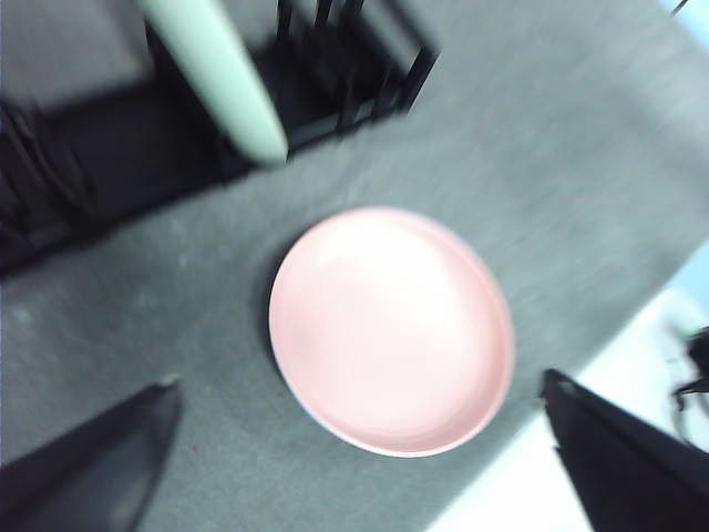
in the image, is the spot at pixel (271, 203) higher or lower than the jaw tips higher
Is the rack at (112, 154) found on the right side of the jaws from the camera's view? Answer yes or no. no
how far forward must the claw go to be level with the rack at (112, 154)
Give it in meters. 0.32 m
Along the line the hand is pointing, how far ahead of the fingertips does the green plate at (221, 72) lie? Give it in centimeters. 20 cm
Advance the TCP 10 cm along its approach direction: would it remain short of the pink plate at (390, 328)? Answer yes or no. yes
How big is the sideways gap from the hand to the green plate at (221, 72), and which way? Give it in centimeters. left by 8 cm
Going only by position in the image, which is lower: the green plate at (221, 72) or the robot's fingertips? the robot's fingertips
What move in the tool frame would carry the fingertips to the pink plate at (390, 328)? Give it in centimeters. right by 2 cm, down by 13 cm, forward by 27 cm
